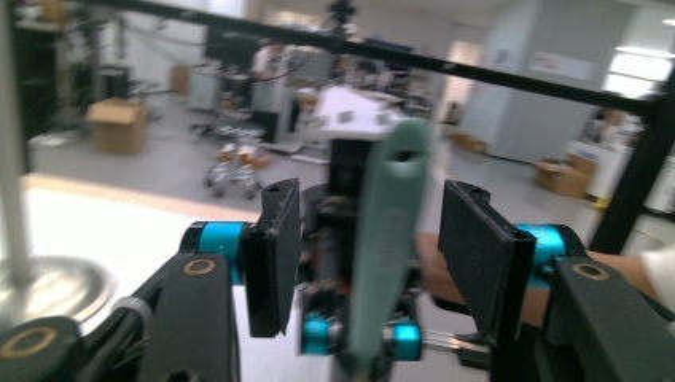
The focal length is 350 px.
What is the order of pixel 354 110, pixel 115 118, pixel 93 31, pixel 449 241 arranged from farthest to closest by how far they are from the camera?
pixel 93 31 → pixel 115 118 → pixel 354 110 → pixel 449 241

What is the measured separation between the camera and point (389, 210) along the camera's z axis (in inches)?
4.10

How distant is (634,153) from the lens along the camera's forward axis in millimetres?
1008

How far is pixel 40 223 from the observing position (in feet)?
1.512

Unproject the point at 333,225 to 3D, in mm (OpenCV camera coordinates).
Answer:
(-2, 20, 201)

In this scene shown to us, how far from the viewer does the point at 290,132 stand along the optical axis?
3.853 metres

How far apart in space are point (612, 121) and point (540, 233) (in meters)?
4.862

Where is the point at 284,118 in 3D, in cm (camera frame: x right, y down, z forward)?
(-54.2, -73.3, 350.6)

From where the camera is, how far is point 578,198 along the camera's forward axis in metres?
4.046

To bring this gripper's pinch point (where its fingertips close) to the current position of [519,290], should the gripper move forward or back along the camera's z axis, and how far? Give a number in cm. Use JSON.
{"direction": "back", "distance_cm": 4.1}

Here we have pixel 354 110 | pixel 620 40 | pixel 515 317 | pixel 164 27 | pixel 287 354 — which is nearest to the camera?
pixel 515 317

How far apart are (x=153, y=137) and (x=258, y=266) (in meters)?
3.613

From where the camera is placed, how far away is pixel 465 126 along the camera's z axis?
15.182 feet

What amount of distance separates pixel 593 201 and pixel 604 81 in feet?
4.564

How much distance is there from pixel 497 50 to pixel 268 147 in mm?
3022

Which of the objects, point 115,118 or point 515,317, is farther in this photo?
point 115,118

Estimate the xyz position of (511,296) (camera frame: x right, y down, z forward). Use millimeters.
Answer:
(37, 22, 73)

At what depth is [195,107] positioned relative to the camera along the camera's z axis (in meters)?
3.732

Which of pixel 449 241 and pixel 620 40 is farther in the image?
pixel 620 40

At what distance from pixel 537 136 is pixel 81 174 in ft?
15.655

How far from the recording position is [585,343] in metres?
0.054

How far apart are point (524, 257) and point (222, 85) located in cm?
386.9

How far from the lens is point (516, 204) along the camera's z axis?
3.434 meters

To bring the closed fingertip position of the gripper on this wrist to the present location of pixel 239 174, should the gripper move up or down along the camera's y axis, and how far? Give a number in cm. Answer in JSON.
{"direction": "up", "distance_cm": 12.8}

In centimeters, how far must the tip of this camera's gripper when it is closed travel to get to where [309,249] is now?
8.5

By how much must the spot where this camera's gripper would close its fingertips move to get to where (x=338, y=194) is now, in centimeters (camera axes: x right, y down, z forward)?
(-0.9, -0.5, 9.2)

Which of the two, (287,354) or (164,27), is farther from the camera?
(164,27)
